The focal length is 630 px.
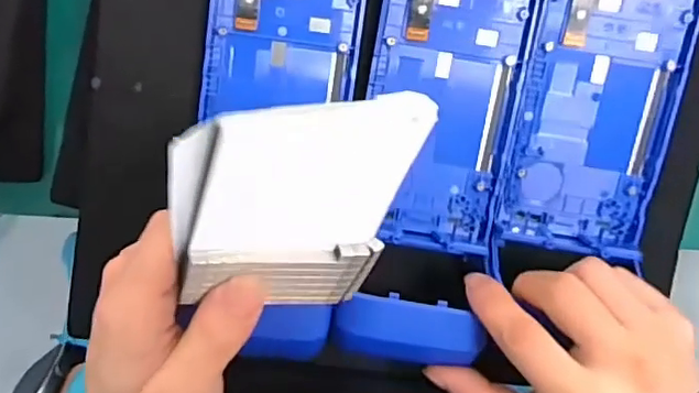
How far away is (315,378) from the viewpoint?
1.118 feet

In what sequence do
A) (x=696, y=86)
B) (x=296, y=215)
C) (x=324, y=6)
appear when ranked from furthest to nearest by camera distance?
(x=696, y=86), (x=324, y=6), (x=296, y=215)

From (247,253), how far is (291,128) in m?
0.066

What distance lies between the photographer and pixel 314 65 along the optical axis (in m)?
0.337

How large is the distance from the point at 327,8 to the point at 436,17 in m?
0.058

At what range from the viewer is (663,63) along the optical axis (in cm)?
34.6

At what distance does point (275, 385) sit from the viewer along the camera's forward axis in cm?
33.3

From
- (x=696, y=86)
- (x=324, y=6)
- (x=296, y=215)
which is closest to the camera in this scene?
(x=296, y=215)

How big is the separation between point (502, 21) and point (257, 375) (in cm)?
22.8

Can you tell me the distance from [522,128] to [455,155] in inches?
1.52

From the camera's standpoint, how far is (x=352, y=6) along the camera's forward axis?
33.1 centimetres

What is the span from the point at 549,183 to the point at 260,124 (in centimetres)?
21.3

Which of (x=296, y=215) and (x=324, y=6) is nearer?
(x=296, y=215)

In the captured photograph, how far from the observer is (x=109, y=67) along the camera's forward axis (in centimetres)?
33.1

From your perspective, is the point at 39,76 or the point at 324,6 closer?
the point at 324,6

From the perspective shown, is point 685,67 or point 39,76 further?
point 39,76

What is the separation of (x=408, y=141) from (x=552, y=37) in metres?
0.154

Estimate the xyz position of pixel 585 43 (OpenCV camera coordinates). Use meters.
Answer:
(0.124, -0.081, 0.340)

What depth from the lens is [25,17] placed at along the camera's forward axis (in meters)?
0.383

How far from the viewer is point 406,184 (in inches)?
13.96

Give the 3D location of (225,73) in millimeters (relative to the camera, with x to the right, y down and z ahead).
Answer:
(-67, -66, 329)

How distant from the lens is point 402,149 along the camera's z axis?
0.230 meters

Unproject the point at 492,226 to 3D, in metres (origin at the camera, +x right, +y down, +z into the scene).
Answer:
(0.079, 0.016, 0.359)
